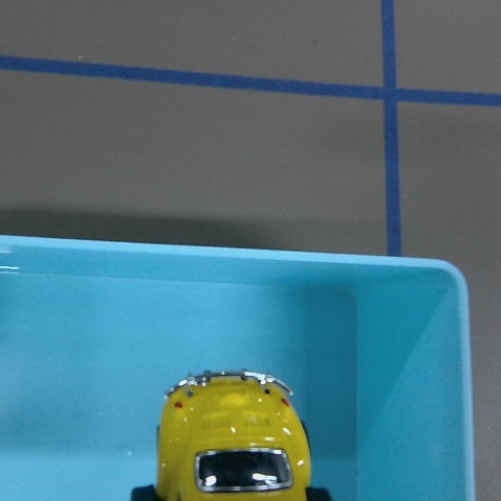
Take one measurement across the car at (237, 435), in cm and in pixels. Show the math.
Real size ≈ 4.4 cm
Opposite edges: (158, 435), (306, 435)
Size in pixels = 306 - 158 = 148 px
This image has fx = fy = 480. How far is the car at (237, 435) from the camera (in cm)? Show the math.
Distance = focal length * real size / size in pixels = 480 * 4.4 / 148 = 14.3 cm
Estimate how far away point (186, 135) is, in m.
0.315
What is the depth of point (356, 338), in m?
0.306
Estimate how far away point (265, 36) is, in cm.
32.7
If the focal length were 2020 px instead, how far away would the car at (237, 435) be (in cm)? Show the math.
Distance = focal length * real size / size in pixels = 2020 * 4.4 / 148 = 60.1 cm
